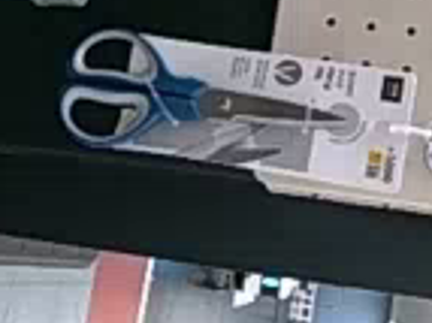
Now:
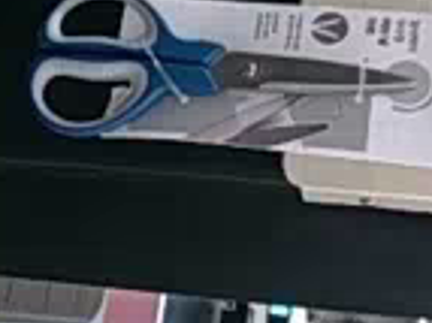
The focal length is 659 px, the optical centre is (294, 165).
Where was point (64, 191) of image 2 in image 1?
[79, 173]
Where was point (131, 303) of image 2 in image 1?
hidden
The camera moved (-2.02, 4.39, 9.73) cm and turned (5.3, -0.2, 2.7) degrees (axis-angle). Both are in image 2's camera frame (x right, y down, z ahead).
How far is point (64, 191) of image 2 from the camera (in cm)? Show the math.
In image 1: (79, 173)
Lens distortion: small
Without the rotation = (79, 173) rotated by (-5.3, 0.2, -2.7) degrees = (82, 244)
Parallax in y = 244 - 191 = 53 px
Pixels from centre = 244 - 165 = 79 px
Depth = (focal length * move down - pixels from centre * move ahead) / parallax = (659 * 4.39 - 79 * 9.73) / 53 = (2893.01 - 768.67) / 53 = 2124.34 / 53 = 40.1 cm
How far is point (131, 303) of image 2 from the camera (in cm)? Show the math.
In image 1: hidden, so can't triangulate
Depth ≈ 278.8 cm
